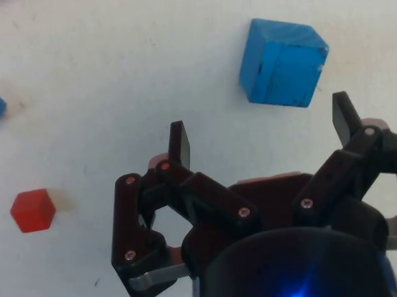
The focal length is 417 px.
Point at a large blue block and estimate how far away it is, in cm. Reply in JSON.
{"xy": [281, 63], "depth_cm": 29.9}
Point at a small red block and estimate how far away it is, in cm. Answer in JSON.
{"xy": [32, 209], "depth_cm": 39.7}
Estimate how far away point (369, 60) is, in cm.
35.8
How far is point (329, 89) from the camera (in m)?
0.371
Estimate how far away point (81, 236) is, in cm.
46.0
